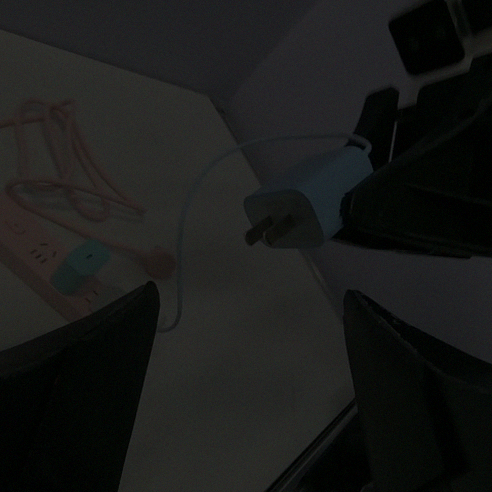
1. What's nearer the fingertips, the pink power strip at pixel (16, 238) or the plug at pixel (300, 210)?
The plug
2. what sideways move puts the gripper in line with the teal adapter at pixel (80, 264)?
Left by 16.7 centimeters
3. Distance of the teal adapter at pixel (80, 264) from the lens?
36.8 centimeters
